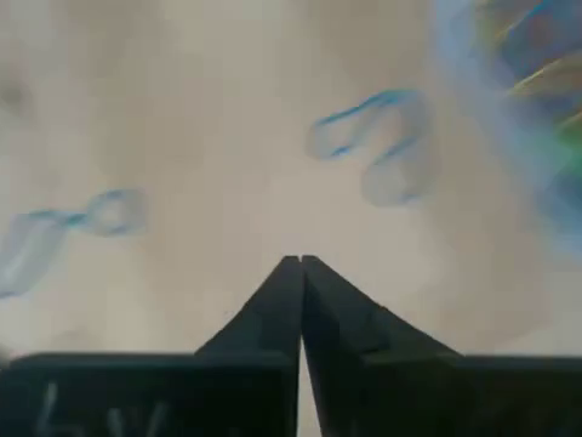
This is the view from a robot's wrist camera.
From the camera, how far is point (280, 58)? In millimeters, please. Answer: Somewhere near 298 millimeters.
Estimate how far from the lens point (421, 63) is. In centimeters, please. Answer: It's roughly 28.2 centimeters from the lens.
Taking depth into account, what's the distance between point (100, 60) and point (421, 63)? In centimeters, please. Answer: My estimate is 25.8 centimeters.
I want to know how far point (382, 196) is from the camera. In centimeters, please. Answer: 26.5 centimeters from the camera.
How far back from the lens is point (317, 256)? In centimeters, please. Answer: Its depth is about 26.2 centimeters.
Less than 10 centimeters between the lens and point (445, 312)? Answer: no
